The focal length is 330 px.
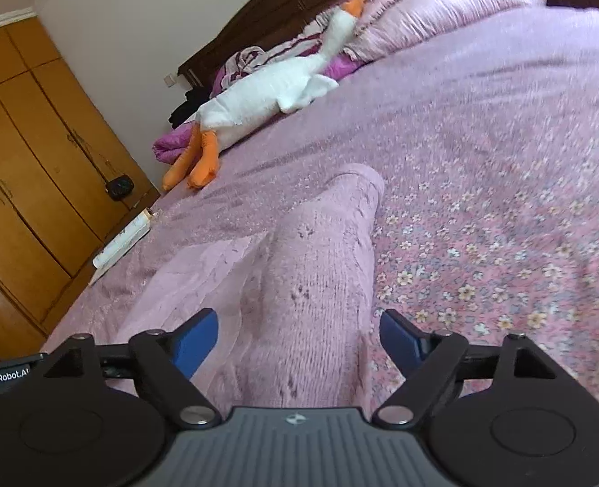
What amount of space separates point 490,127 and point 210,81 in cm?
215.9

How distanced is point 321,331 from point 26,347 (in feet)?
7.204

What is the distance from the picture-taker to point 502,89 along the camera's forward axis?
36.8 cm

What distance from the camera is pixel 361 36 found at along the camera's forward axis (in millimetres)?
1014

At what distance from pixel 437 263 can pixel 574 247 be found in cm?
9.8

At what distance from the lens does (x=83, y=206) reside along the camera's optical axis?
208.1 centimetres

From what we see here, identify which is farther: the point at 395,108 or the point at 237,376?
the point at 395,108

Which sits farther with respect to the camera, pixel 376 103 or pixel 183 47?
pixel 183 47

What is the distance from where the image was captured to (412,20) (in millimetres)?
933

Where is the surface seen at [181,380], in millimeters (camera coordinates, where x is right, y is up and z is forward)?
(-27, -31, 69)

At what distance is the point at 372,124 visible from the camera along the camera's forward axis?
497mm

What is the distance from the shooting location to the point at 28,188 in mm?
1699

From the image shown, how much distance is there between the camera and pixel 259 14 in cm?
173.6

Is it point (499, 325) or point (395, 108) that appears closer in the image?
point (499, 325)

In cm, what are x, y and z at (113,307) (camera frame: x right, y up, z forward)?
(-34.1, -11.9, 54.3)

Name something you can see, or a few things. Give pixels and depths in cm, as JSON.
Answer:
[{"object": "wooden wardrobe", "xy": [20, 157], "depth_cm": 165.9}]

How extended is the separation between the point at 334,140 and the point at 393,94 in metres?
0.202

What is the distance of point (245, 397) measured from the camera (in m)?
0.154
